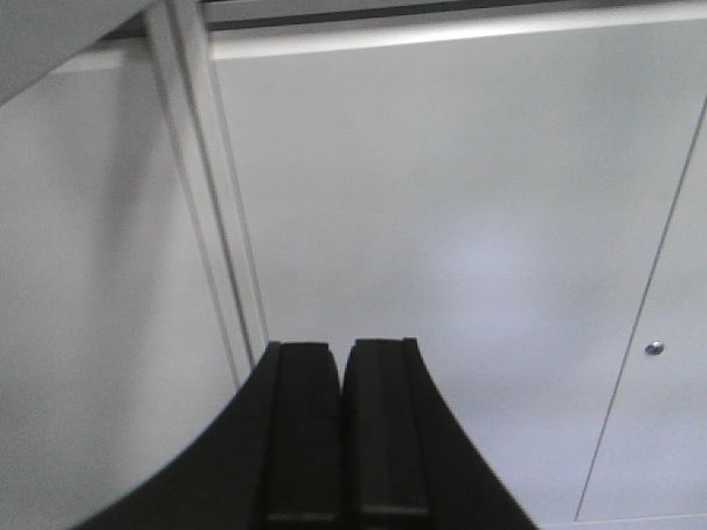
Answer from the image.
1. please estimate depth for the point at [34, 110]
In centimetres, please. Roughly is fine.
~47 centimetres
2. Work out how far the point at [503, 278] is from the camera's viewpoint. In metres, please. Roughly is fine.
~0.59 metres
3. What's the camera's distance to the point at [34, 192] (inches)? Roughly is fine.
~20 inches
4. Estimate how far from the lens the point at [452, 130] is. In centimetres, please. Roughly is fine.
~49 centimetres
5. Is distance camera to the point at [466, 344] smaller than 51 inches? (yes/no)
yes
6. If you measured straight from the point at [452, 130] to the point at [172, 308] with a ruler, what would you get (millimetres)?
~335 millimetres
